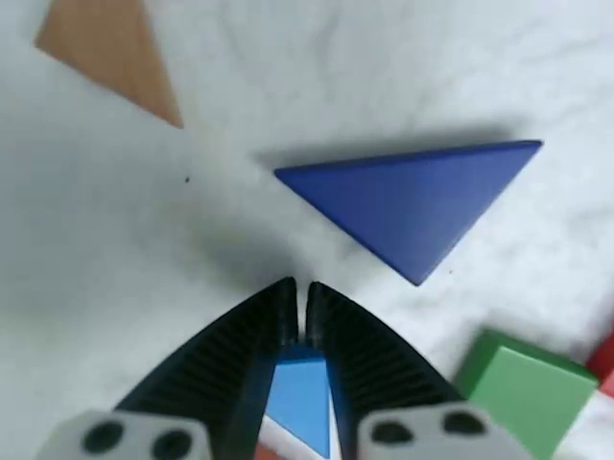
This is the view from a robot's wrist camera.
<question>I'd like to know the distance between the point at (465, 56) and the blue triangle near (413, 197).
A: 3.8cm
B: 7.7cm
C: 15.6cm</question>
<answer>A</answer>
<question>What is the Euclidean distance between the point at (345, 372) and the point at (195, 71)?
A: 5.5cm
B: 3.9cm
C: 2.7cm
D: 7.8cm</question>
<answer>D</answer>
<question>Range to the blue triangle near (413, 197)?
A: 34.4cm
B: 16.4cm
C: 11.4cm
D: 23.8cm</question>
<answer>C</answer>
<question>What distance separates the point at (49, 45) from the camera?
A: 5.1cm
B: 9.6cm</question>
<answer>B</answer>
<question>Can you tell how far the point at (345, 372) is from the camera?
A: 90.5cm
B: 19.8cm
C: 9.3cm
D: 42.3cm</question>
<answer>C</answer>
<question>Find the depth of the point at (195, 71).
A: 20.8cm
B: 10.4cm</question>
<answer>B</answer>
